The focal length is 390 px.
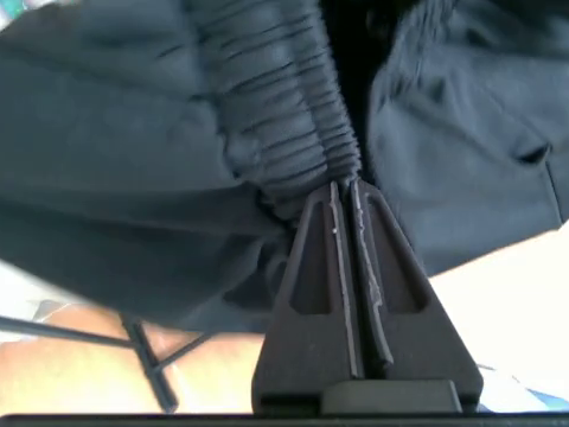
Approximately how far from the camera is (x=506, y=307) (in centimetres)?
114.3

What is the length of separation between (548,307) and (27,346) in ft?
5.33

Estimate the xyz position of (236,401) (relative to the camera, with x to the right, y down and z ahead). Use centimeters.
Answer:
(-13.3, 53.4, 110.4)

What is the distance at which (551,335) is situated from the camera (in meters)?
1.09

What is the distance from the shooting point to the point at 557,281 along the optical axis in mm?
1158

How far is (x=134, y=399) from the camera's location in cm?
114.4

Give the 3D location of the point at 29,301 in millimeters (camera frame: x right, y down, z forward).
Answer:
(-706, 246, 1124)

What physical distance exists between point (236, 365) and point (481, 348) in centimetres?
73.2

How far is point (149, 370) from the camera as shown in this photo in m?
1.15

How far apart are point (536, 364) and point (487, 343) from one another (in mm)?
144

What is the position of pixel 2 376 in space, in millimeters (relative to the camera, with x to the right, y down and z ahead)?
(-848, 494, 1231)

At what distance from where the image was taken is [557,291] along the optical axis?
1.15 m

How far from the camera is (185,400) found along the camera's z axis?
1.12 metres

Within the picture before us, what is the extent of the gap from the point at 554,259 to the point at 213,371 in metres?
1.13

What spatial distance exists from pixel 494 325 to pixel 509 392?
1.133ft

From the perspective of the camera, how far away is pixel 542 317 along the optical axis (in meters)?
1.12

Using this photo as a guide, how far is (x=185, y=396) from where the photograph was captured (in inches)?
44.45
